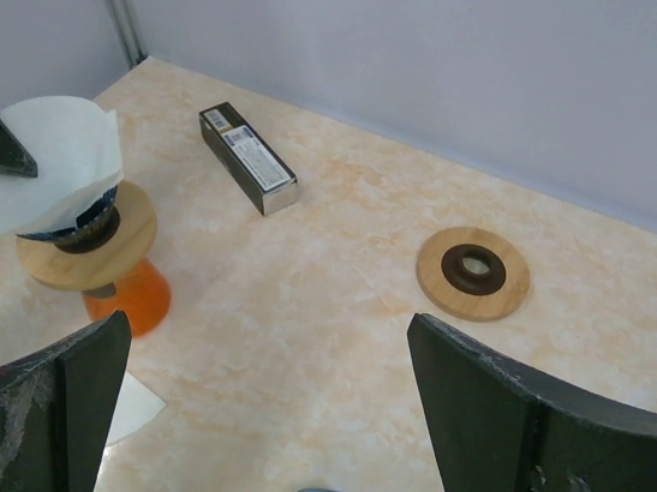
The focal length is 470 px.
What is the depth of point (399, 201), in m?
0.597
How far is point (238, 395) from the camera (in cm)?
45.9
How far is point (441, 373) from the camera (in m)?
0.123
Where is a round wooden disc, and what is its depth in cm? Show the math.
Pixel: (477, 309)
Opposite edges: (421, 248), (523, 299)
Size in the image = √((523 - 421)² + (299 - 248)²) = 114 px
Real size ≈ 11.9 cm
Depth = focal length × real size / size in the image = 470 × 11.9 / 114 = 49.1 cm
